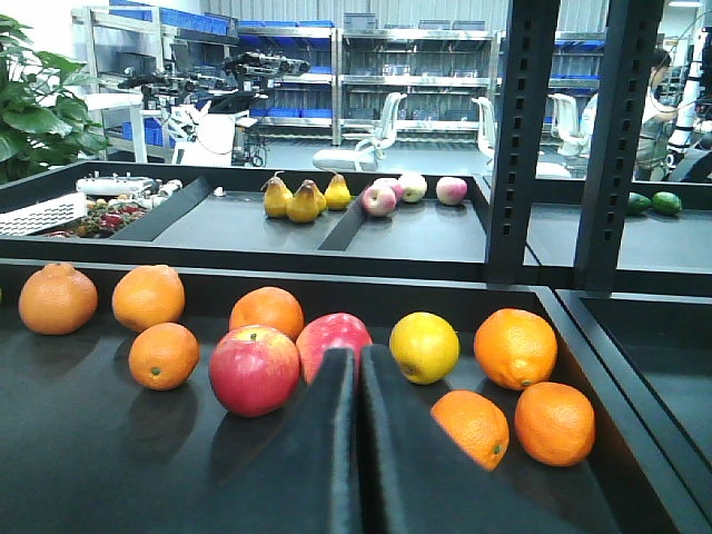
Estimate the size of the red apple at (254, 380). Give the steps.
Physical size ≈ 9.6 cm
Opposite edges: (254, 325), (254, 416)
Size in the image = 416 - 325 = 91 px
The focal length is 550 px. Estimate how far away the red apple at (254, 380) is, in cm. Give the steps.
Distance from the camera = focal length · physical size / size in the image = 550 · 9.6 / 91 = 58.0 cm
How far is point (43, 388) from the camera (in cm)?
63.3
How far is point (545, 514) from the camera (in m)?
0.061
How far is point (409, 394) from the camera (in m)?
0.094
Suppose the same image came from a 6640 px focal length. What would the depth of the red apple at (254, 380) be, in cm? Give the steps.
Distance from the camera = focal length · physical size / size in the image = 6640 · 9.6 / 91 = 700.5 cm
